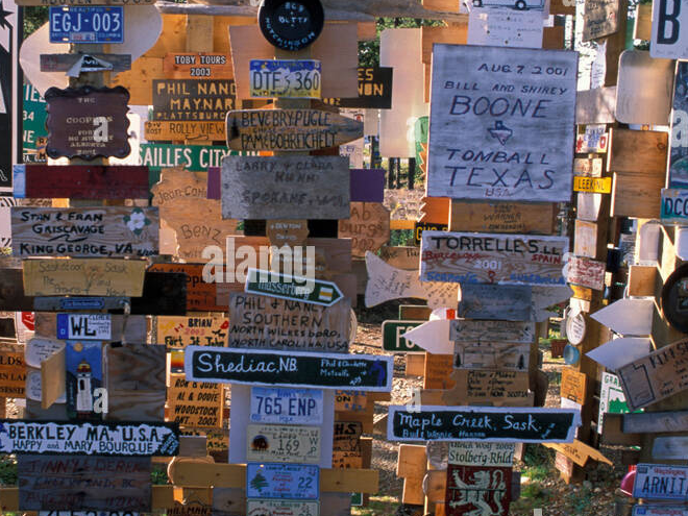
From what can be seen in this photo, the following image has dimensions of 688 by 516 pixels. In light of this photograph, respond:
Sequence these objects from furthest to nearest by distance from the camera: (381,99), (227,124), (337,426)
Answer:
(381,99)
(337,426)
(227,124)

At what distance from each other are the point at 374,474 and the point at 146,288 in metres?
1.40

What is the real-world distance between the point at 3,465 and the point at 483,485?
17.2 ft

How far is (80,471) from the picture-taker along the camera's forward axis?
449 centimetres

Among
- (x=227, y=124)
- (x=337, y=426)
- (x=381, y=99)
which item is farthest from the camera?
(x=381, y=99)

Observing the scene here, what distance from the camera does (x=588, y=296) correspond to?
29.5ft

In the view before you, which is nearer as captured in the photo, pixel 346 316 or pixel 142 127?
pixel 346 316

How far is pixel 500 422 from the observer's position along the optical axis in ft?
15.3

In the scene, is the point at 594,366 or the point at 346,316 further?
the point at 594,366

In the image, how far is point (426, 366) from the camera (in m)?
6.74

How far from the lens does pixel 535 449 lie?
32.1 ft

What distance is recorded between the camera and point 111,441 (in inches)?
176

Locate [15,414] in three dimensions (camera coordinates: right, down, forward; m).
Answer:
(-3.19, 1.52, 9.38)

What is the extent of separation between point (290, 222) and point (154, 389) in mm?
999

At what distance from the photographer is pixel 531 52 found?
15.2 feet

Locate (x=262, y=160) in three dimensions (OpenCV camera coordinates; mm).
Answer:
(-376, -445, 4552)

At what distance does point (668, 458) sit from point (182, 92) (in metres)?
3.73

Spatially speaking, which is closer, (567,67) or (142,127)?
(567,67)

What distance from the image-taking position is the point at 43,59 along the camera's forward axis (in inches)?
178

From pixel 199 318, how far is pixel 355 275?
90.9 inches

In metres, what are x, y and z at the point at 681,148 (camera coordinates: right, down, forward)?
(1.55, -0.50, 4.80)

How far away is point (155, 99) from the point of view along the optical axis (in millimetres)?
6530

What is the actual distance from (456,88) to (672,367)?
1.68 m
